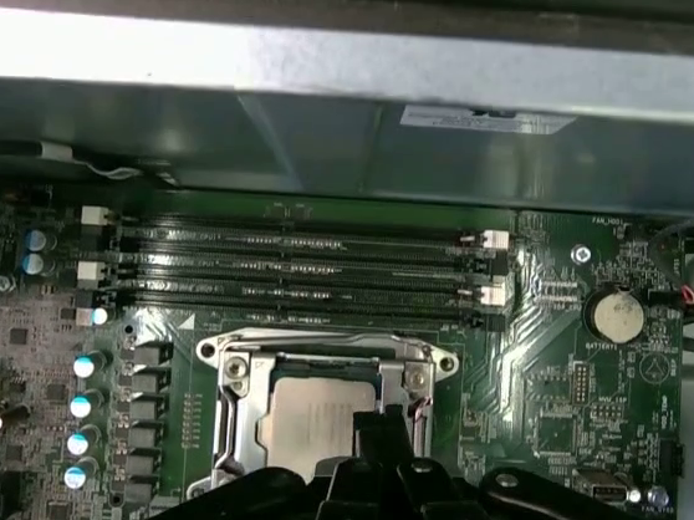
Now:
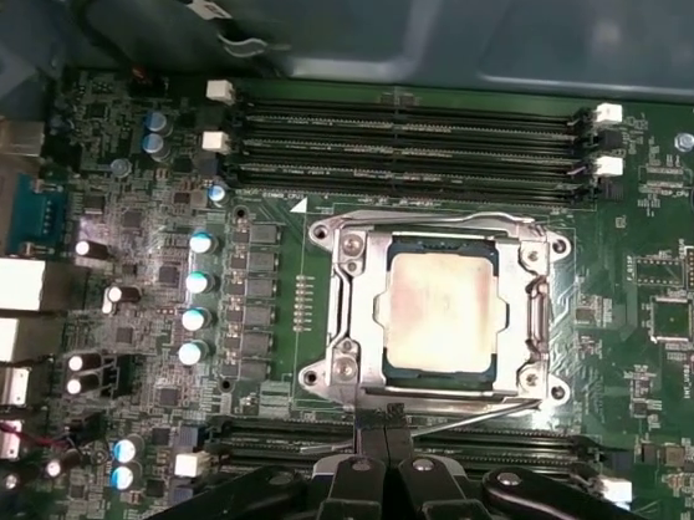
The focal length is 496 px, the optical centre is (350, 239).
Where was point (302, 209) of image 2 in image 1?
[190, 326]
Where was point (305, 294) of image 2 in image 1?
[193, 411]
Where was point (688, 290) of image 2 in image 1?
[574, 405]
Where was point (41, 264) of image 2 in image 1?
out of view
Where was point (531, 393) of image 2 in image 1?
hidden
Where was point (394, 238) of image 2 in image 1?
[279, 359]
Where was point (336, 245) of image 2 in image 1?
[221, 367]
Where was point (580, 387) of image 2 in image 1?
hidden
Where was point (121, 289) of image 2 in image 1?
[3, 416]
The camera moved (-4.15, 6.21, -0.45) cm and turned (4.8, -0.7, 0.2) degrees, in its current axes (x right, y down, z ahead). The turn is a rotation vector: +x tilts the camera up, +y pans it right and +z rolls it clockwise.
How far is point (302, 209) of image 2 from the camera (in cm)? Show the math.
In image 1: (190, 326)
Lens distortion: small
With the camera's turn undone = (190, 326) rotated by (-4.8, 0.7, -0.2) degrees = (194, 370)
Shift in y = 370 - 209 = 161 px
Pixels from centre = 370 - 239 = 131 px
Depth = (focal length × move down - pixels from centre × move ahead) / shift = (496 × 6.21 - 131 × (-0.45)) / 161 = (3080.16 - (-58.95)) / 161 = 3139.11 / 161 = 19.5 cm
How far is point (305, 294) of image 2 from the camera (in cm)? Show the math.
In image 1: (193, 411)
Lens distortion: small
With the camera's turn undone = (193, 411) rotated by (-4.8, 0.7, -0.2) degrees = (195, 459)
Shift in y = 459 - 294 = 165 px
Pixels from centre = 459 - 239 = 220 px
Depth = (focal length × move down - pixels from centre × move ahead) / shift = (496 × 6.21 - 220 × (-0.45)) / 165 = (3080.16 - (-99)) / 165 = 3179.16 / 165 = 19.3 cm
